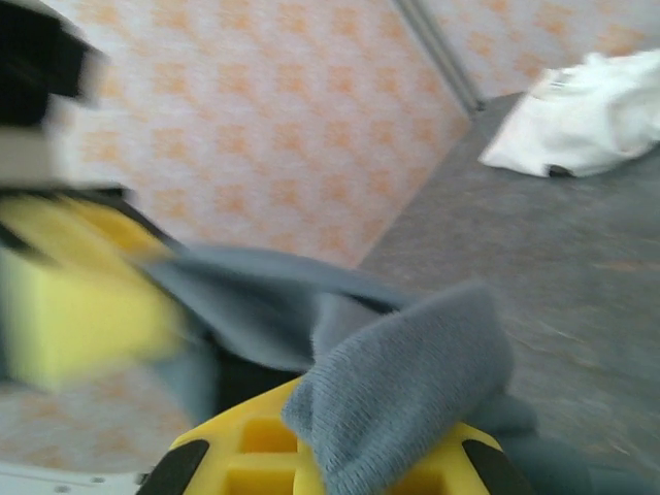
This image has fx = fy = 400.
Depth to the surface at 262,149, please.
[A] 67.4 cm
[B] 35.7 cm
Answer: A
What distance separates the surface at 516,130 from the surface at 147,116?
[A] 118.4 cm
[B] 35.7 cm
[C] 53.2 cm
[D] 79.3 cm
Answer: C
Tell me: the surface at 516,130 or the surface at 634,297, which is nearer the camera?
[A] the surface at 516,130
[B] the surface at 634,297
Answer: B
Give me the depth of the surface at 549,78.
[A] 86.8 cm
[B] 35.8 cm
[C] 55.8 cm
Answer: C
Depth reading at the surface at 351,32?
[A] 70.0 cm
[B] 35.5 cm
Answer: A
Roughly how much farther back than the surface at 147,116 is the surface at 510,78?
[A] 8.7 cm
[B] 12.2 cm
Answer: B
